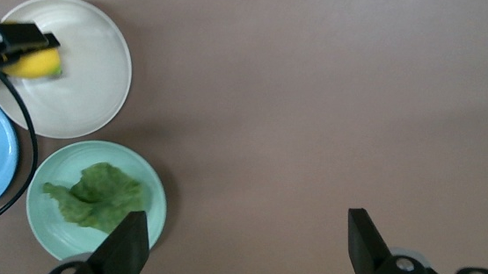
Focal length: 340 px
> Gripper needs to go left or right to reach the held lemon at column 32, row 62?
To bring the tool in line with the held lemon at column 32, row 62, nudge it left.
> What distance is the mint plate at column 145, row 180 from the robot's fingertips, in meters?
Measured from the fingertips, the mint plate at column 145, row 180 is 0.382 m away.
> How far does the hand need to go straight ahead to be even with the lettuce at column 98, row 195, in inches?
The along-axis distance from the fingertips to the lettuce at column 98, row 195 works out to 12.8 in.
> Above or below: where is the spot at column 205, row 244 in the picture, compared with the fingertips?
The spot at column 205, row 244 appears below the fingertips in the picture.
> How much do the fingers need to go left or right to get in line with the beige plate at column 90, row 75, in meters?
The left-right offset of the beige plate at column 90, row 75 with respect to the end effector is 0.251 m to the left.
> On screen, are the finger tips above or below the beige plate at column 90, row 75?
In the frame, the finger tips are below the beige plate at column 90, row 75.
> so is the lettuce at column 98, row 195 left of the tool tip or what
Yep.
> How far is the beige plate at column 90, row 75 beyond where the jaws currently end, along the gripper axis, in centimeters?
Projected onto the approach axis, the distance from the fingertips to the beige plate at column 90, row 75 comes to 33.8 cm.
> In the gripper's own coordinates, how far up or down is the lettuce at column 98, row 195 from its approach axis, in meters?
The up/down move of the end effector in its own frame that lines it up with the lettuce at column 98, row 195 is 0.134 m down.
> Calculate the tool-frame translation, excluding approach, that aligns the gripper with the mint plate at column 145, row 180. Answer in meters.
To line the gripper up with the mint plate at column 145, row 180 in its own frame, it should move 0.171 m to the left and 0.111 m down.
